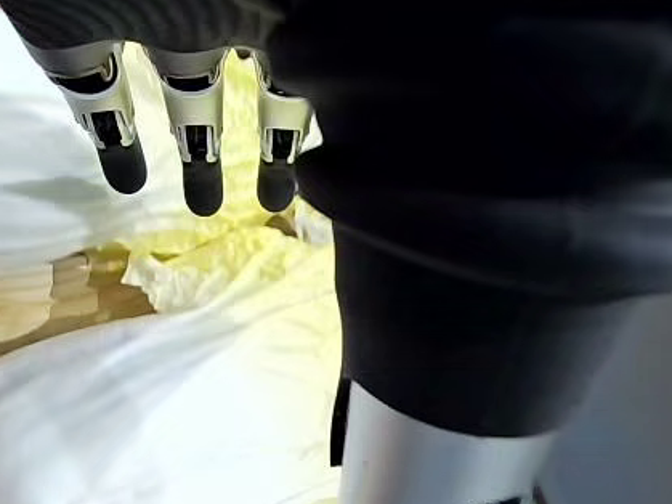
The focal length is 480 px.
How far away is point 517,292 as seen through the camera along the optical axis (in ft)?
0.18

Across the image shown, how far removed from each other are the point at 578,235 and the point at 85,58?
0.10 metres

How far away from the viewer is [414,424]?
0.207 feet

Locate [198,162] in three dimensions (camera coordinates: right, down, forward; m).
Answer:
(-0.046, -0.030, 0.159)

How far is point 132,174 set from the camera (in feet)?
0.50

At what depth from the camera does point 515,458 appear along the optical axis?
0.06 metres

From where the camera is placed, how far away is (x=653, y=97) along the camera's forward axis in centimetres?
4.6

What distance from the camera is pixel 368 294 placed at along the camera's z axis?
2.40 inches

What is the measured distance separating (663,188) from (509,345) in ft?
0.07

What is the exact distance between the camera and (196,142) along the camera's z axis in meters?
0.15

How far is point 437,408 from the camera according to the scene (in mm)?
62

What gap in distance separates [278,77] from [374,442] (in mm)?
52

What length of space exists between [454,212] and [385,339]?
19mm

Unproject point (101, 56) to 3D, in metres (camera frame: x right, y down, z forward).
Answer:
(-0.053, -0.044, 0.106)

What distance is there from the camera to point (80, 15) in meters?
0.08

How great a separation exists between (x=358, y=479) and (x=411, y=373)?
0.076ft

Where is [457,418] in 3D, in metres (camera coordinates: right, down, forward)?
(0.015, 0.021, 0.061)
